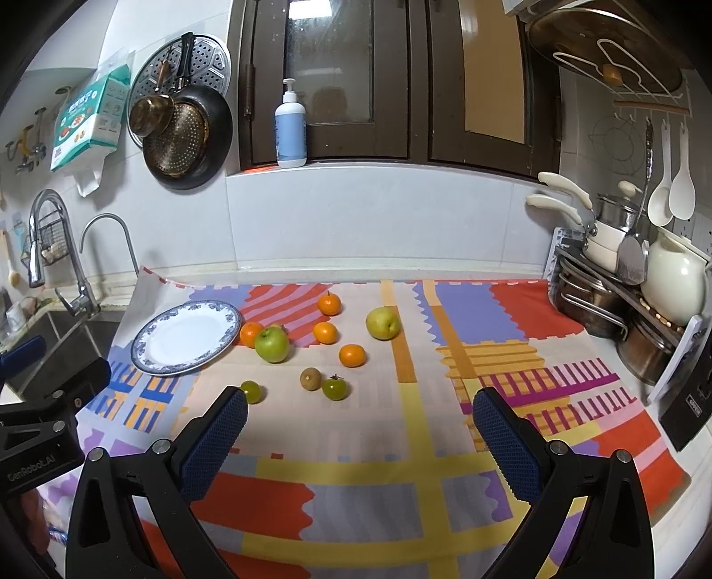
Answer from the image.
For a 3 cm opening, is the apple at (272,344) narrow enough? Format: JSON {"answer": false}
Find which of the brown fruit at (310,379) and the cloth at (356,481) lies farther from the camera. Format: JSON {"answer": "brown fruit"}
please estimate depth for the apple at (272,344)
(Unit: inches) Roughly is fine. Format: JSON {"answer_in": 14}
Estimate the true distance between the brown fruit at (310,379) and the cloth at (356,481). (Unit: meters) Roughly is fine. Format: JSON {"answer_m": 0.14}
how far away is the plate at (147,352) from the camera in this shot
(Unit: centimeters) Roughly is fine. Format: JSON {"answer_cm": 36}
